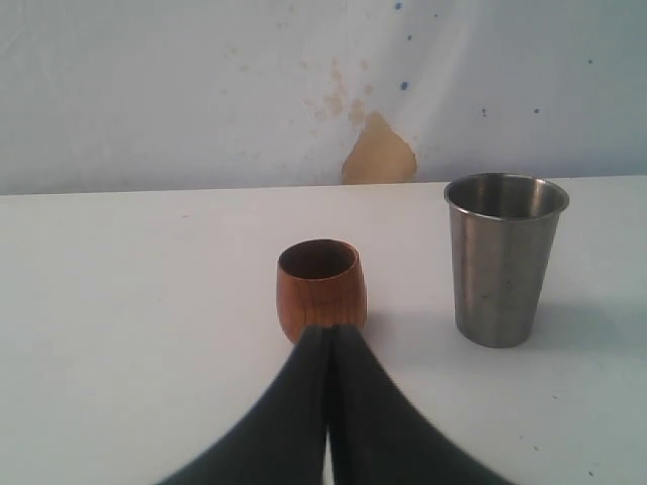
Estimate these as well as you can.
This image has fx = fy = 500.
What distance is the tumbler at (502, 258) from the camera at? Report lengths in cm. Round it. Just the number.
36
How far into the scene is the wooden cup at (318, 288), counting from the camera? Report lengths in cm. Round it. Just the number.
38
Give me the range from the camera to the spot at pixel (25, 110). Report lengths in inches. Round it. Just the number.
31
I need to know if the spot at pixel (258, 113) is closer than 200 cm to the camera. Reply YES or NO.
YES
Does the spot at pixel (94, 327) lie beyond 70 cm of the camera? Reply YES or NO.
NO
